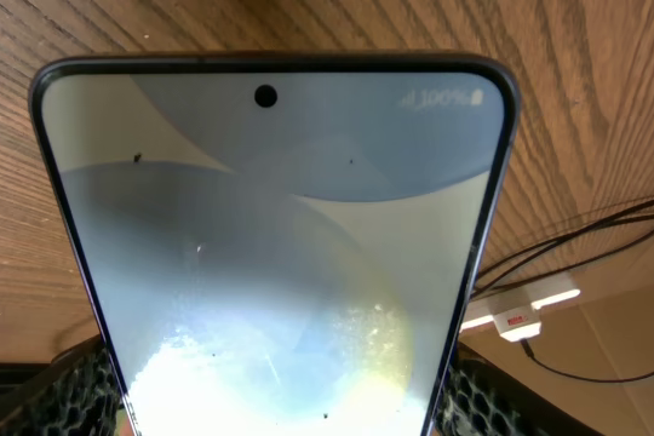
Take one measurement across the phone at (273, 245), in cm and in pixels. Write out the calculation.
Physical span ≈ 7.5 cm
Edge pixels: (73, 245), (482, 245)
Span in the image = 482 - 73 = 409 px
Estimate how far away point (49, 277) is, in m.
0.23
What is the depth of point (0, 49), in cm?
10.4
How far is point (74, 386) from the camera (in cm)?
7.3
